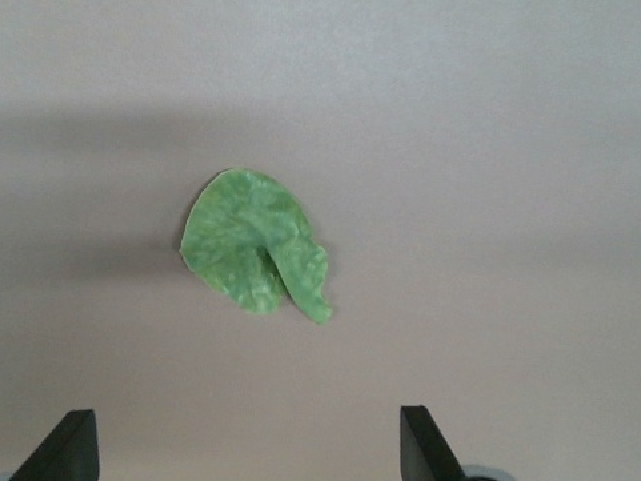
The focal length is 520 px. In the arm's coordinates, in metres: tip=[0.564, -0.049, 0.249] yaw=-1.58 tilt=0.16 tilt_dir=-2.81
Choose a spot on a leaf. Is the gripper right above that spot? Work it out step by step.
Leaf: pixel (247, 244)
Spot straight below the gripper: (249, 223)
Gap right in the picture ≈ -0.002 m
Gap up in the picture ≈ -0.017 m
Picture right, in the arm's axes = (cos(yaw), sin(yaw)) = (cos(-1.58), sin(-1.58)) = (-0.009, -1.000)
Picture up, in the arm's axes = (-sin(yaw), cos(yaw)) = (1.000, -0.009)
Move = gap right × picture right + gap up × picture up = -0.002 × (-0.009, -1.000) + (-0.017) × (1.000, -0.009) = (-0.017, 0.002) m
New position = tip + move = (0.564, -0.049) + (-0.017, 0.002) = (0.547, -0.047) m
Length of the move = √((-0.017)² + 0.002²) = 0.017 m
Lined up (within 0.02 m)? 0.017 < 0.02, so yes
